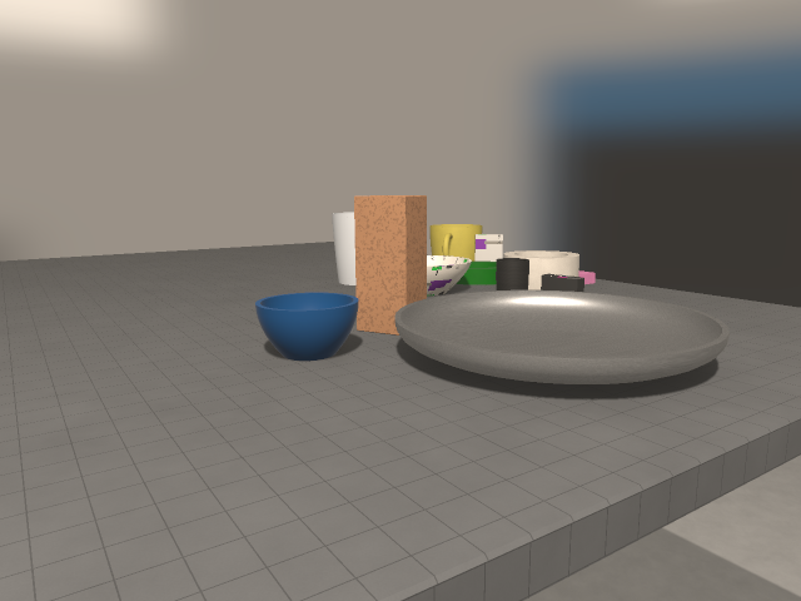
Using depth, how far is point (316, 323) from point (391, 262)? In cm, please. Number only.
13
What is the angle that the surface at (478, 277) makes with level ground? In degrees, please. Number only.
90
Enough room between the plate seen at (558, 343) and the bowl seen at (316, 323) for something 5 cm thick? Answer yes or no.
No.
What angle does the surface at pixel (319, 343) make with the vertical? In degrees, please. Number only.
30
